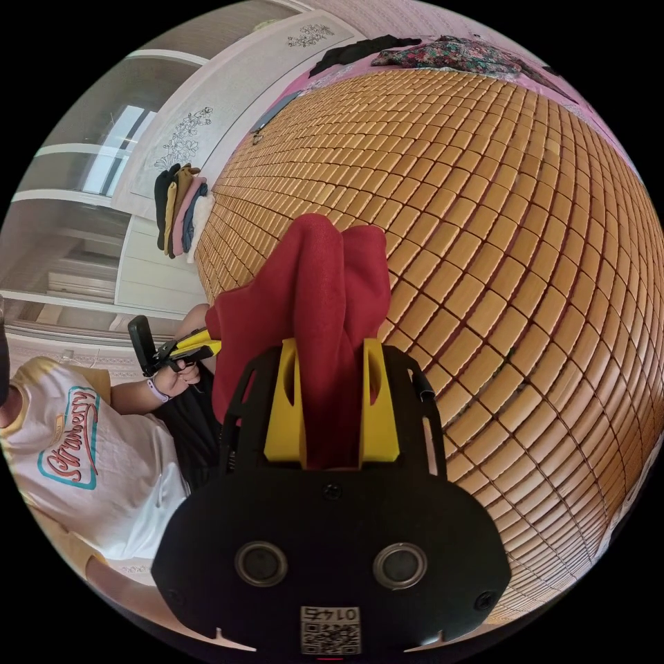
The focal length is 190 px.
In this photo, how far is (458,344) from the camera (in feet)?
0.46

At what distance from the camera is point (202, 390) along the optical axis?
0.40 meters

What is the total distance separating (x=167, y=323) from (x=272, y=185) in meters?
1.42

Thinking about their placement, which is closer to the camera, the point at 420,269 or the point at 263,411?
the point at 263,411

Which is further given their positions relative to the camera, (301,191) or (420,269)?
(301,191)

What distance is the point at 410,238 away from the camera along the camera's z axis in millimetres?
171

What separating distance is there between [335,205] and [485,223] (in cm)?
18.9

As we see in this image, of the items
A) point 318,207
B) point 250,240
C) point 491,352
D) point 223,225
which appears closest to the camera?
point 491,352

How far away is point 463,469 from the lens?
0.399 feet

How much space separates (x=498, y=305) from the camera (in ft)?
0.40

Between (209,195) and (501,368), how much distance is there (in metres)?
0.99

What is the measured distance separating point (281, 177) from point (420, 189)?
30.6 cm

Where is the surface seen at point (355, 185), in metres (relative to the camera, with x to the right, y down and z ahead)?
(0.030, -0.203, 0.212)

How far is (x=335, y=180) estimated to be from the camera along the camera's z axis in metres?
0.23

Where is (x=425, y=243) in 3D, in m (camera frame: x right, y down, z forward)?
(0.090, -0.091, 0.162)

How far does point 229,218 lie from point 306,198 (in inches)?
12.67

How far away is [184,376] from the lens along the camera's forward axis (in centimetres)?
28.9

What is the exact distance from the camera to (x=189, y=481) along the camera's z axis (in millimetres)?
257

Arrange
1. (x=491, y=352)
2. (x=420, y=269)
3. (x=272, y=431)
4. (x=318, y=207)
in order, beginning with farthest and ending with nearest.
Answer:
(x=318, y=207) > (x=420, y=269) > (x=491, y=352) > (x=272, y=431)

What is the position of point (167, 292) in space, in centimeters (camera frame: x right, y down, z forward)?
(-115.0, -31.8, 103.1)

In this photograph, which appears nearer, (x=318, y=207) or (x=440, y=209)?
(x=440, y=209)

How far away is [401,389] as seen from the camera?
0.08 m

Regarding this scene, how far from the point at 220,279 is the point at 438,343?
18.04 inches
